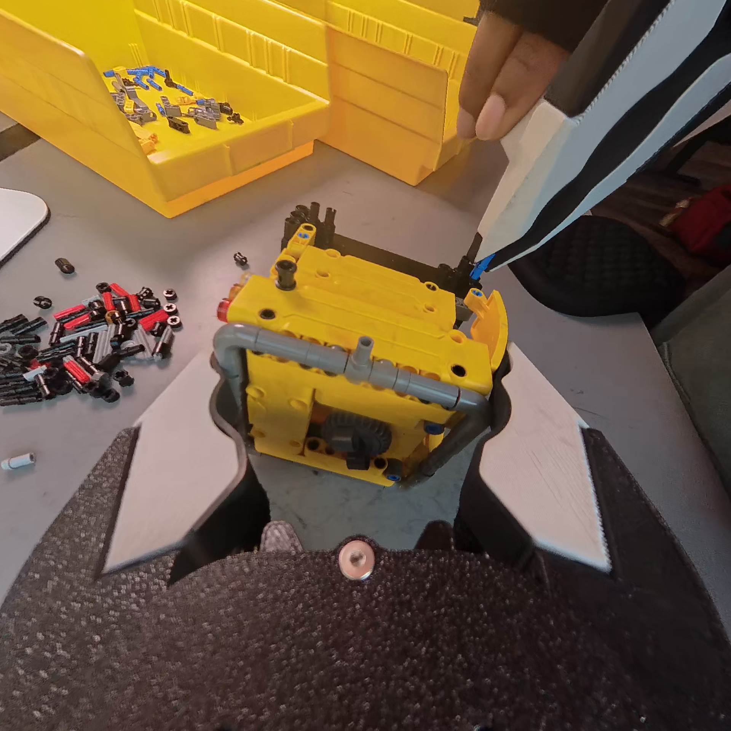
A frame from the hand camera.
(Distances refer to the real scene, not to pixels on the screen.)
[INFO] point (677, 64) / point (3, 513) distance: 30.2 cm
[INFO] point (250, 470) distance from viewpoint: 7.8 cm
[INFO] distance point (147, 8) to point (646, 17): 52.2 cm
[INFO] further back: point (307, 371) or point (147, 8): Point (147, 8)
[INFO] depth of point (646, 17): 7.9 cm
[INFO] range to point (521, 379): 10.3 cm
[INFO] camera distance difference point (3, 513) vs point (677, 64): 4.3 cm
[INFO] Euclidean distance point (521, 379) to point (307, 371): 7.1 cm
